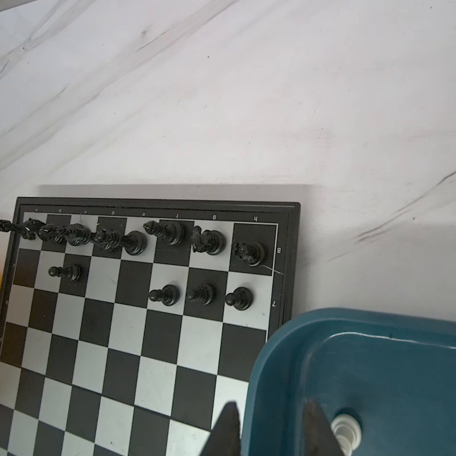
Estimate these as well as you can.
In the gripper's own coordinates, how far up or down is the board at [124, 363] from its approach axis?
Down by 11.2 cm.
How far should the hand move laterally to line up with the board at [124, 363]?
Left by 11.7 cm.
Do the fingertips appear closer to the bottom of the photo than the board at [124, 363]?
Yes.
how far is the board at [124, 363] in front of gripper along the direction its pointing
Approx. 12.7 cm.
